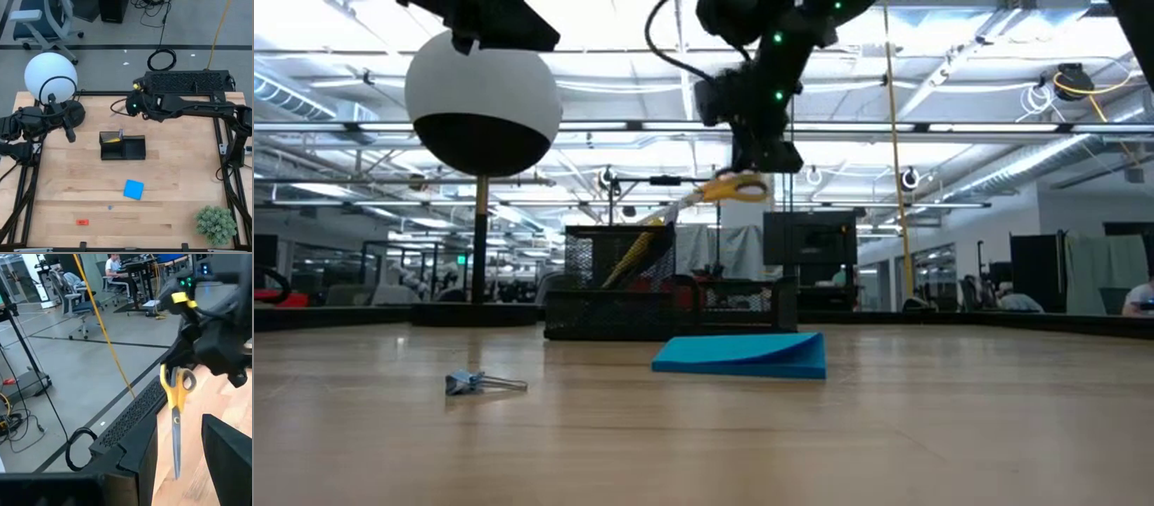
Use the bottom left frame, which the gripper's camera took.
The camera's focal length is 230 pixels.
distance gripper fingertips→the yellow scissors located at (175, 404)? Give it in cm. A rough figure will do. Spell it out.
Twenty-four centimetres

